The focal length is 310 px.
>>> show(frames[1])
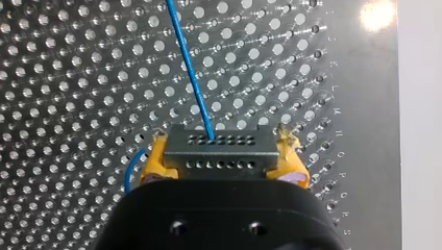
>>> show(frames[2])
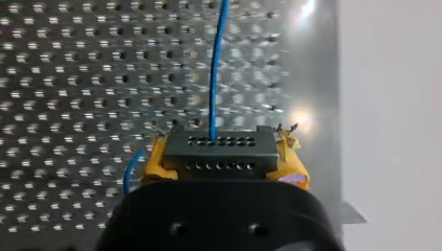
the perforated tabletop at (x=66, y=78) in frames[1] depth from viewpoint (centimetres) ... 31.2
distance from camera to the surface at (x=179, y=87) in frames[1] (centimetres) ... 31.7
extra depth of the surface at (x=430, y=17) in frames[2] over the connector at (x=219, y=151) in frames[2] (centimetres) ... 17.9
